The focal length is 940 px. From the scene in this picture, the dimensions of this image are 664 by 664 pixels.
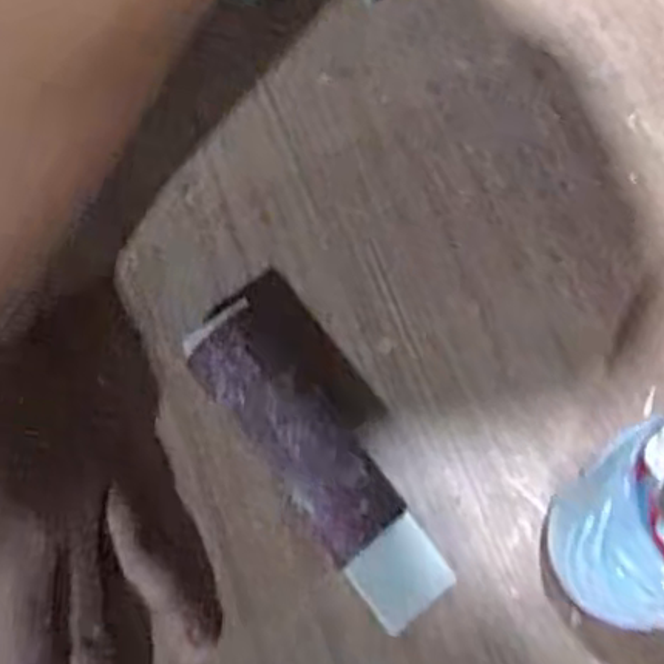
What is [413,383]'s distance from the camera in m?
0.39

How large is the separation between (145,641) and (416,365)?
144mm

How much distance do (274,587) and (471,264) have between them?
157mm

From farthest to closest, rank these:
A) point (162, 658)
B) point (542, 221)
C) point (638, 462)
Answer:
point (542, 221)
point (162, 658)
point (638, 462)

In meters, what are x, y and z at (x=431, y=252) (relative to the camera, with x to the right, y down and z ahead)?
(0.044, -0.036, 0.412)

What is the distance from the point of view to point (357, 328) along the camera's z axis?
392mm

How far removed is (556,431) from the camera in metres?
0.39

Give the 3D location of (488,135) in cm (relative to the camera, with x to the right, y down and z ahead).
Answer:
(7.4, -9.3, 43.3)

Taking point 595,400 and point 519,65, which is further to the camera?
point 519,65

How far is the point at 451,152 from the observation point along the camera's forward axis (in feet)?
1.41

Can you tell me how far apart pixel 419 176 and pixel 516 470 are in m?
0.14

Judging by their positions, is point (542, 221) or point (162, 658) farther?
point (542, 221)

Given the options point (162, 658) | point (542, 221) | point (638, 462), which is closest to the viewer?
point (638, 462)

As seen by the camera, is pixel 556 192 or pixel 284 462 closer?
pixel 284 462

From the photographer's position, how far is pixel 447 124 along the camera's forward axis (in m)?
0.43

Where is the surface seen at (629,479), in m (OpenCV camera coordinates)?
(0.093, 0.045, 0.299)

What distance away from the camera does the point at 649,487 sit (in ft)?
0.94

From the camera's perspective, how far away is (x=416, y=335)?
1.298 feet

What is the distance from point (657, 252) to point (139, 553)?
0.26m

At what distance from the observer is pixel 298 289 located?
1.300 feet

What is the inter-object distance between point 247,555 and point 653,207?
0.24 meters

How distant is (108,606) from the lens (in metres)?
0.34

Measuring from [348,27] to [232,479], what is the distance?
0.22 m
